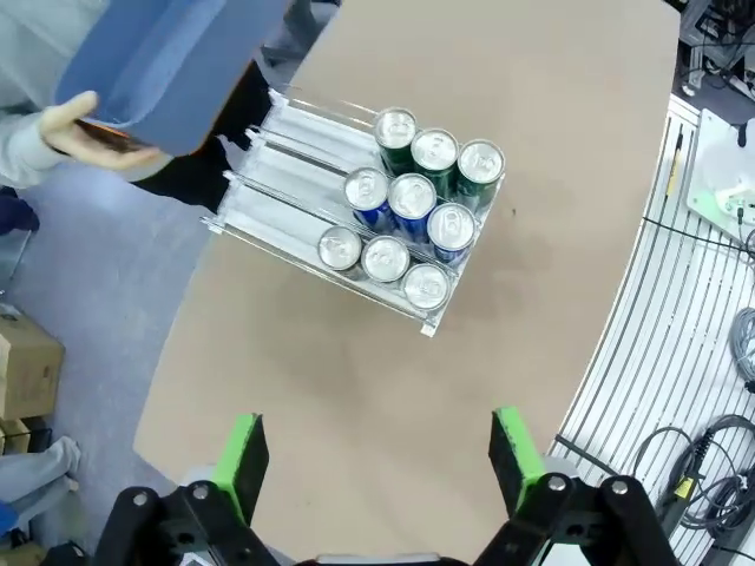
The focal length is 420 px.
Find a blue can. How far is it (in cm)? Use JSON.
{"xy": [413, 197], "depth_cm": 45.1}
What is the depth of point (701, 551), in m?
0.570
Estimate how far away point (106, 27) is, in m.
0.354
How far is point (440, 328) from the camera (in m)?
0.575
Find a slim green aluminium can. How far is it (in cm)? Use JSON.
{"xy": [433, 146], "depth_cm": 45.4}
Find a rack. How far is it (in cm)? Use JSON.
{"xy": [284, 197], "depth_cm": 61.9}
